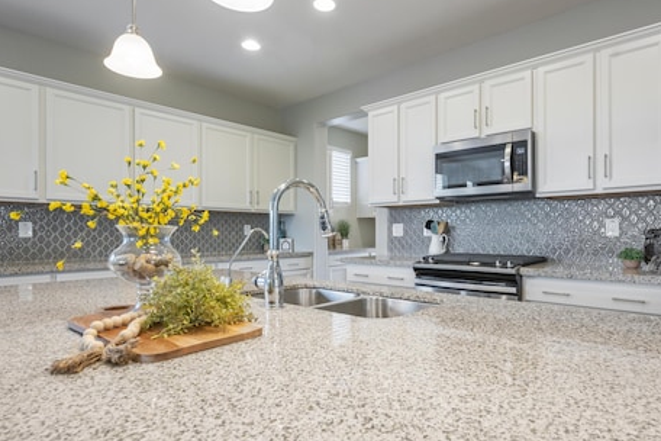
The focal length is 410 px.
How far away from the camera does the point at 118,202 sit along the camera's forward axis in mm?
1264

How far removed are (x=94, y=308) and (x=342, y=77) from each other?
3416mm

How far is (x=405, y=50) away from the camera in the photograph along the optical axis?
3575 millimetres

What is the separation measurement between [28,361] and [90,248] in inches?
131

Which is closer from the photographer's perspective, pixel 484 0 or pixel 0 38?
pixel 484 0

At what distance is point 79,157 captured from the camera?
3.40 m

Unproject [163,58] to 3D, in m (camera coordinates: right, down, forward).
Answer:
(-1.47, -1.44, 3.90)

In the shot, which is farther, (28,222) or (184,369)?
(28,222)

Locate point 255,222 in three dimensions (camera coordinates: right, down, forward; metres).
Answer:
(-0.86, 0.04, 4.98)

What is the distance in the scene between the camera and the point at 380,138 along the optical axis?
12.3ft

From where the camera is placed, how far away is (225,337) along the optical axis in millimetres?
938

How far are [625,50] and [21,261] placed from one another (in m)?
4.57

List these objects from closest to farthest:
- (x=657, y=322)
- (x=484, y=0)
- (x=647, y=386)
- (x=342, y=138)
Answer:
(x=647, y=386) < (x=657, y=322) < (x=484, y=0) < (x=342, y=138)

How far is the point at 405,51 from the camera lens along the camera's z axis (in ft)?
11.8

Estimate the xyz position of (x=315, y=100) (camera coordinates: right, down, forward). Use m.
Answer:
(-0.15, -1.38, 4.84)

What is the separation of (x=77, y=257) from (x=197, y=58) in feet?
6.68

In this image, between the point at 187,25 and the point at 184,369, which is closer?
the point at 184,369

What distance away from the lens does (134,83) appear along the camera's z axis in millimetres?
4030

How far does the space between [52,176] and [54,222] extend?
55cm

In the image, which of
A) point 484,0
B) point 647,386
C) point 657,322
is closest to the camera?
point 647,386

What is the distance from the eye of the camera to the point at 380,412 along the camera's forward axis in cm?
56

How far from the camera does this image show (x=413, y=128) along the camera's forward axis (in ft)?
11.5

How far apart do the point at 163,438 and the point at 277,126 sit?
4.95 m
